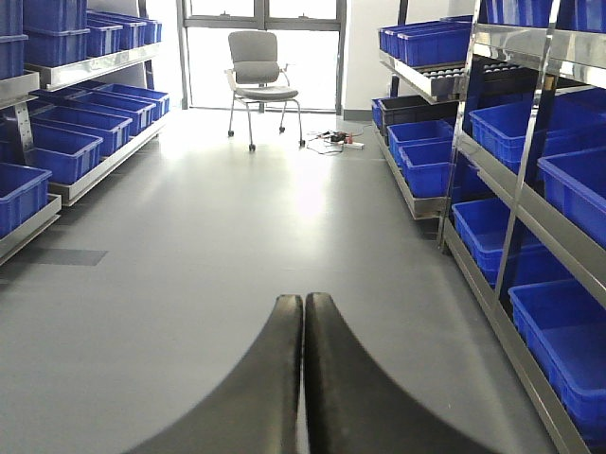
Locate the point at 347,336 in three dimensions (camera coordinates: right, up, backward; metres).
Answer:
(0.009, -0.025, -0.093)

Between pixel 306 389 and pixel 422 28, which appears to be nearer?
pixel 306 389

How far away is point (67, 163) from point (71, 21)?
25.86 inches

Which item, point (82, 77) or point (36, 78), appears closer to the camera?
point (36, 78)

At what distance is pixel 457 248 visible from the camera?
6.293 ft

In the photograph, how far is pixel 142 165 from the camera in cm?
336.6

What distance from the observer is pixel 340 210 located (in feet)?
8.710

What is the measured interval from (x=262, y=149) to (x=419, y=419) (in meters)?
3.789

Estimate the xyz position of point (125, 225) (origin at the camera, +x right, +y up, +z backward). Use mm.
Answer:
(-914, -74, -2432)

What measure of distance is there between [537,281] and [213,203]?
1.791m

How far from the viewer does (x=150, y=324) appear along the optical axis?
5.462 ft

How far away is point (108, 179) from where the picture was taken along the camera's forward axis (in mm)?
3091

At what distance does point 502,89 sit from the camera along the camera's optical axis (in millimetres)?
2000

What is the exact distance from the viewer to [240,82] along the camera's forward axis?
4.045 m

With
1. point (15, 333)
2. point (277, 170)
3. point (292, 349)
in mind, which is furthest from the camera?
point (277, 170)

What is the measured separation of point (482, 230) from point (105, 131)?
208.1cm

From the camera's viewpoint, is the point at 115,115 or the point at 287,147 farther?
the point at 287,147

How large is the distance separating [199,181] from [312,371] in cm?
309.6

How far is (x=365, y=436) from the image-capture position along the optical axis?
6.1 centimetres

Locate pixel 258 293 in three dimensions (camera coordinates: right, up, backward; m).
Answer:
(-0.175, -0.329, -1.859)

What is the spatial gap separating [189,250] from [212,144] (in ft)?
6.244

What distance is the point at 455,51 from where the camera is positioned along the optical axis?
7.908ft

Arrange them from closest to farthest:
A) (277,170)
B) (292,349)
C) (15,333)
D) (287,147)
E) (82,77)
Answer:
(292,349) < (15,333) < (82,77) < (277,170) < (287,147)
